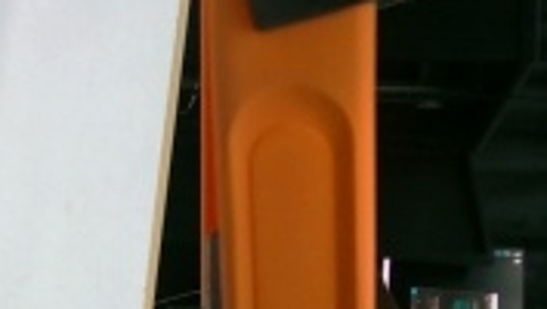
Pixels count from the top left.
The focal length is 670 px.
Prompt: Find the distance between the spot at (465,50) and the camera. Roughly is fine. Write numbers in words.
Response: five feet

Prompt: At what distance from the camera does the spot at (409,112) appear? Roughly is fine. Write numbers in words.
Response: seven feet

Prompt: For this image, determine the depth of the spot at (517,128). Roughly is fine. Write numbers in words.
Response: seven feet

Prompt: How much deeper does the spot at (412,112) sit in the image than the spot at (143,10)? Roughly is fine. Write numbers in words.
Response: five feet

Prompt: From the camera's point of view, is the spot at (533,295) or the spot at (480,50) farther away?
Response: the spot at (533,295)

Prompt: What is the distance between the spot at (533,295) and the spot at (465,50), measured point to point? Roughly is fine. Write numbers in words.
Response: three feet

